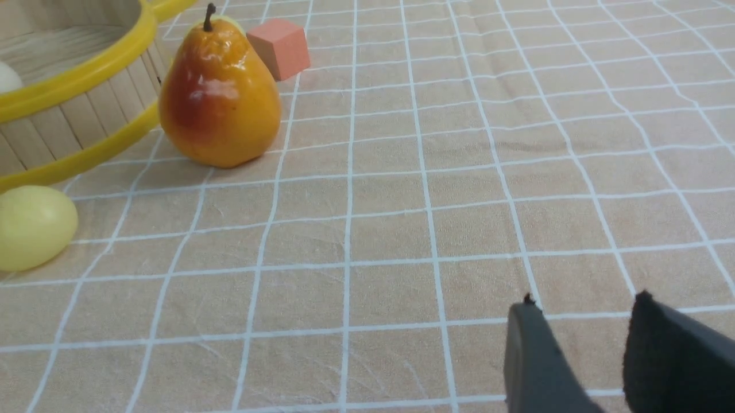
Give the depth of the spot at pixel (483,279) relative to the camera. Measure in millimetres.
269 mm
Which is closer to where the photo was taken from, the spot at pixel (424,284) or the spot at pixel (564,128)?
the spot at pixel (424,284)
How far from the spot at pixel (493,39) is the spot at pixel (424,284)? Measure in millimetres.
280 mm
